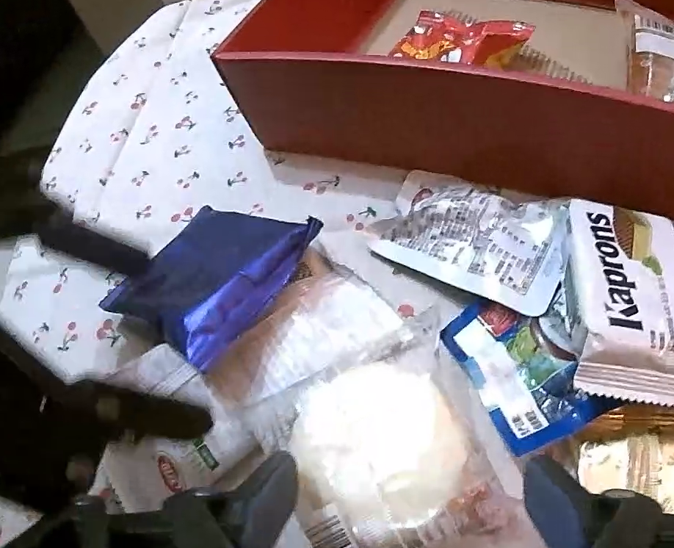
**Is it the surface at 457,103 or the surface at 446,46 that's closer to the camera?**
The surface at 457,103

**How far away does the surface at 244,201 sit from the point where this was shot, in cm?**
28.7 cm

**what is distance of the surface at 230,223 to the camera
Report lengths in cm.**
23.7 cm

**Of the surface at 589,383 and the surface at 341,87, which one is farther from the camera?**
The surface at 341,87

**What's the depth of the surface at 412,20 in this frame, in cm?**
33.8 cm

